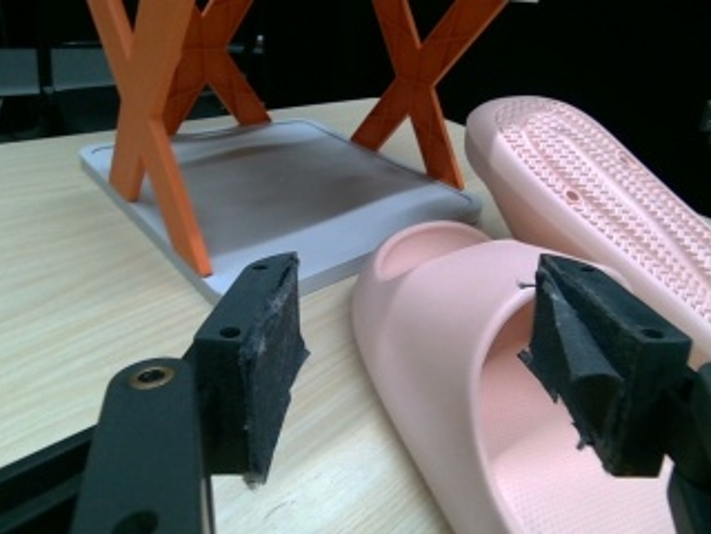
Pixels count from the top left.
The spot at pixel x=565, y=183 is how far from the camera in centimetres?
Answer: ~26.5 cm.
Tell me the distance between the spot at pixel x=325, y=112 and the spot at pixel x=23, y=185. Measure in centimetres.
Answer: ~35.4 cm.
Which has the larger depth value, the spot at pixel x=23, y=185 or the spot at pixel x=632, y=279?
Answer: The spot at pixel x=23, y=185.
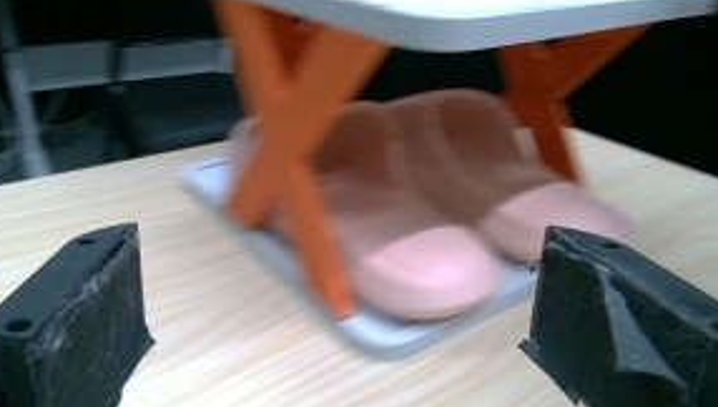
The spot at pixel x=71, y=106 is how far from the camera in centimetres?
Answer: ~191.6 cm.
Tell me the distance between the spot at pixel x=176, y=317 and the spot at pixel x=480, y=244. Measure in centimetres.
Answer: ~18.0 cm.
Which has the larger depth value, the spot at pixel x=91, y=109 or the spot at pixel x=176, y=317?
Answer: The spot at pixel x=91, y=109.
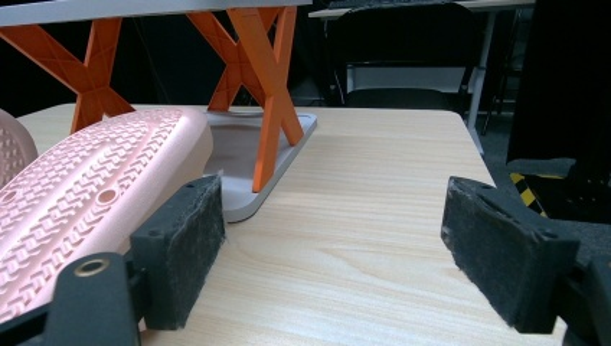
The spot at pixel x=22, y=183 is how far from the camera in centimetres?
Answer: ~17.8 cm.
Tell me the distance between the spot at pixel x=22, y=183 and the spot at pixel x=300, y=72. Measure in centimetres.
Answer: ~241.0 cm.
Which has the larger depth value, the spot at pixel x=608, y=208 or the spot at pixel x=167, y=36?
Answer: The spot at pixel x=167, y=36.
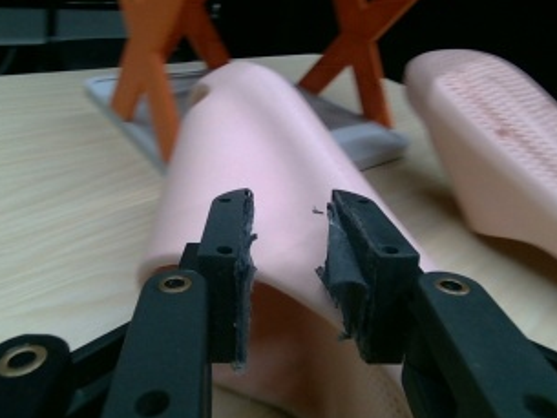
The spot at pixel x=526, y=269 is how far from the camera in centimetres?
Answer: ~27.9 cm.
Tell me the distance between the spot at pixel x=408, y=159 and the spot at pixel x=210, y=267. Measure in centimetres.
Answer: ~35.4 cm.
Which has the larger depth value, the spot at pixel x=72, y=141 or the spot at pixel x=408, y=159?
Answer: The spot at pixel x=408, y=159.
